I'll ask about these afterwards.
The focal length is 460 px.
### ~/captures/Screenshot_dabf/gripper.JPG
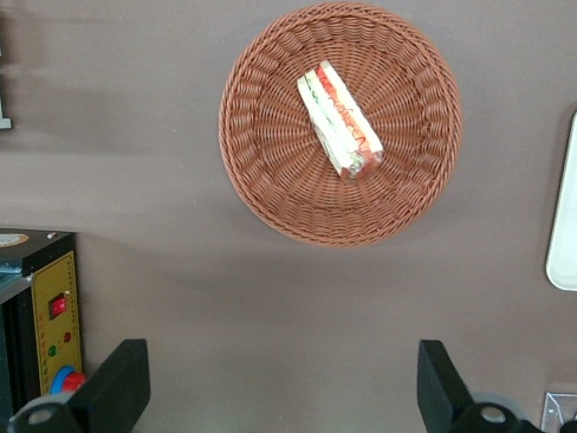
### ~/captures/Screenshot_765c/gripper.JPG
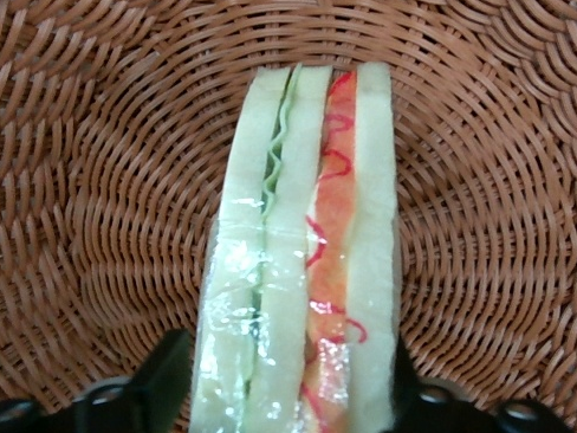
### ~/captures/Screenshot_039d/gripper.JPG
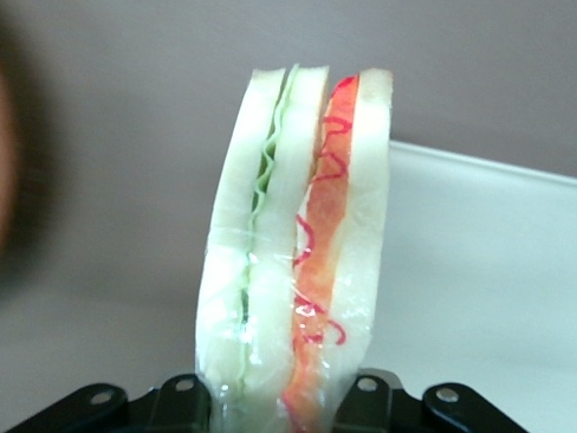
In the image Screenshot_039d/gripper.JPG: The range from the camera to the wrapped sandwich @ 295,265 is 11.0 centimetres.
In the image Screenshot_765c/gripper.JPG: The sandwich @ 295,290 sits 11.9 centimetres from the camera.
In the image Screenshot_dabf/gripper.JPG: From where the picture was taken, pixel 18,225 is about 66.8 centimetres away.
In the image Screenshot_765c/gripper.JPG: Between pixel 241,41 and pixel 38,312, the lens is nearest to pixel 241,41.
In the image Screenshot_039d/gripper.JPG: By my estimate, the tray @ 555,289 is 30.9 centimetres from the camera.
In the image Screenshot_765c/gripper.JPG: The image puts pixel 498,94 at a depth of 16.5 centimetres.
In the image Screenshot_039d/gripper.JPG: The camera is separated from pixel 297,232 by 11.2 centimetres.
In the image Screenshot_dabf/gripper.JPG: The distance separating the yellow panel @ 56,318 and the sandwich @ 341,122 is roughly 44.4 centimetres.
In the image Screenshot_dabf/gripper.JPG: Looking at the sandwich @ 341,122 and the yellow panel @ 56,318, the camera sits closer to the sandwich.
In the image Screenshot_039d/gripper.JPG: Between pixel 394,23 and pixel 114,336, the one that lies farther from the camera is pixel 114,336.
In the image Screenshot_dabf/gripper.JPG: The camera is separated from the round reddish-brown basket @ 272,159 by 60.8 centimetres.
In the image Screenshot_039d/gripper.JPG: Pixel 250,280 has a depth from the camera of 11.2 centimetres.
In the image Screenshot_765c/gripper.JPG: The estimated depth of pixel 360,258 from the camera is 12.3 centimetres.
